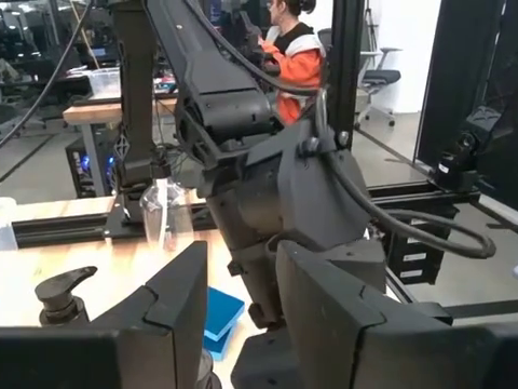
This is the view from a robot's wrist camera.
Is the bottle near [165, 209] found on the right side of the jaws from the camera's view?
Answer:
no
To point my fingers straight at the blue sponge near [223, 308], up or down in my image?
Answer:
Down, in its own frame.
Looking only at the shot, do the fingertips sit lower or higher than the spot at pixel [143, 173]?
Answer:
In the shot, the fingertips appear lower than the spot at pixel [143, 173].
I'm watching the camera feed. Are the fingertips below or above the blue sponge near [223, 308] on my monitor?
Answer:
The fingertips appear above the blue sponge near [223, 308] in the 2D image.
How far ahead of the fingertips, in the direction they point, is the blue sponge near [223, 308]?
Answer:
Looks like 10.4 inches.
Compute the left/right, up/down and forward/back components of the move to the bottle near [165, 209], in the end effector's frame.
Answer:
Move 3.2 inches to the left, 5.3 inches down and 15.0 inches forward.
